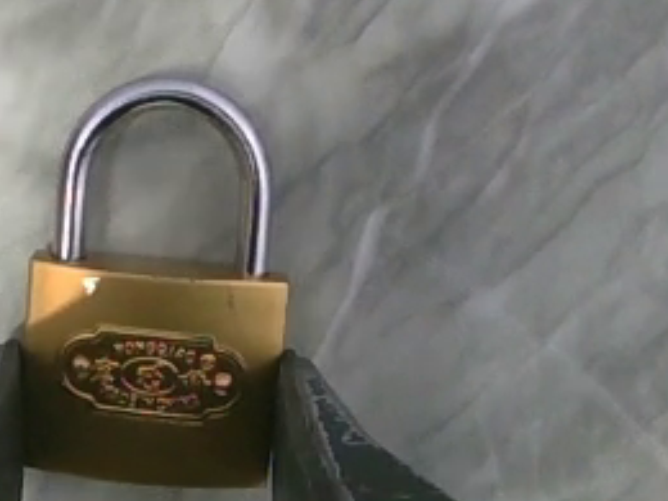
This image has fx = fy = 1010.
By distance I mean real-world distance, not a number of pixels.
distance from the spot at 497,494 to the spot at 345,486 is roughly 0.073 m
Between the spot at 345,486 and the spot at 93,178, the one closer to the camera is the spot at 345,486.
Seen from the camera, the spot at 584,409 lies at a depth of 0.162 m.
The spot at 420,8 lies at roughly 0.148 m from the camera.
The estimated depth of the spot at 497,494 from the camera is 0.163 m.
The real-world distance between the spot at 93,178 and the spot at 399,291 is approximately 0.049 m.
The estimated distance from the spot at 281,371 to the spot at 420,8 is 0.056 m.
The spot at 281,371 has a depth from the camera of 0.135 m.
